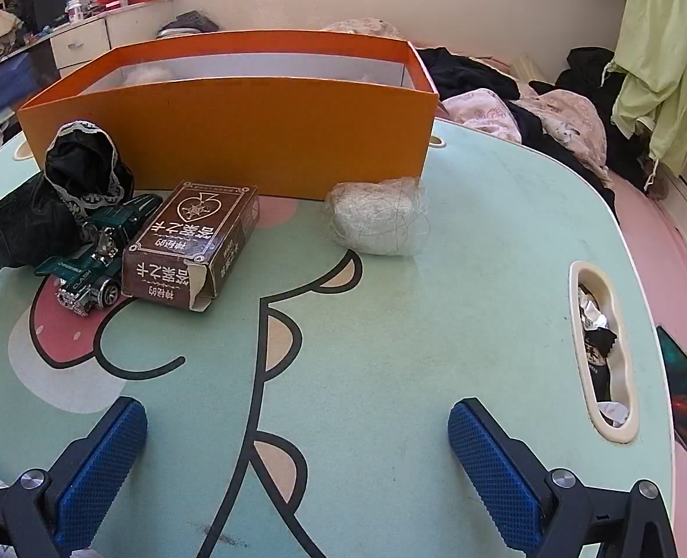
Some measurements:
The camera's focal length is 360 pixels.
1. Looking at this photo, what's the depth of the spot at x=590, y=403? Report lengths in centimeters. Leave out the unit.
12.0
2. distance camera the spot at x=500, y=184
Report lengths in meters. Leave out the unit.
0.214
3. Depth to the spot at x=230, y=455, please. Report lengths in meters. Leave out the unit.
0.098
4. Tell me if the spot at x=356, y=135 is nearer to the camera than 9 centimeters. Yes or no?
No.
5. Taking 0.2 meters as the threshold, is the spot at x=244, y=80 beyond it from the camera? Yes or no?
No.
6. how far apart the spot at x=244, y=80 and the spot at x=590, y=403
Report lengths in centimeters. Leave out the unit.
19.4
